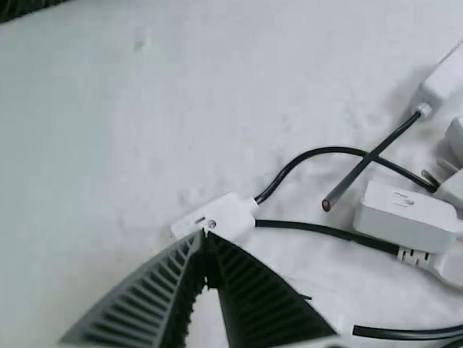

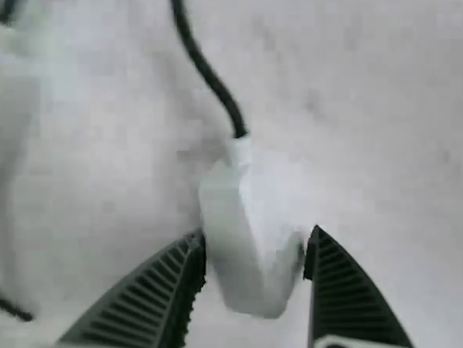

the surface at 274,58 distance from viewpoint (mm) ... 100
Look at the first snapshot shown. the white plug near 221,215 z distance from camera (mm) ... 197
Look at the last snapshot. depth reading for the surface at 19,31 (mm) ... 97
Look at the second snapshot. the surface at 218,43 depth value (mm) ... 97
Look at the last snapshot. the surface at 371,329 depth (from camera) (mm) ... 83
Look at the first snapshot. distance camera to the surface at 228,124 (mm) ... 243
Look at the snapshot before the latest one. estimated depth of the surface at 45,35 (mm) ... 325
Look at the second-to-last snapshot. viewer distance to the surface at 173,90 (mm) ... 265
